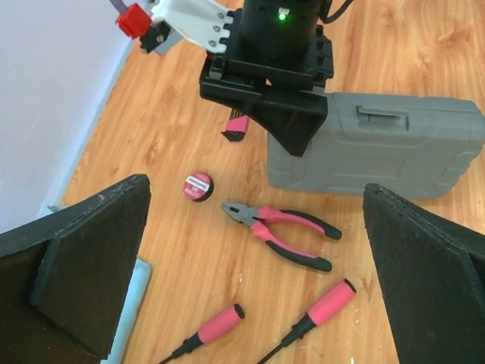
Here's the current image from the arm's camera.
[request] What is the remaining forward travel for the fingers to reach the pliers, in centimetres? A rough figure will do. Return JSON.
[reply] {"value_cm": 14}
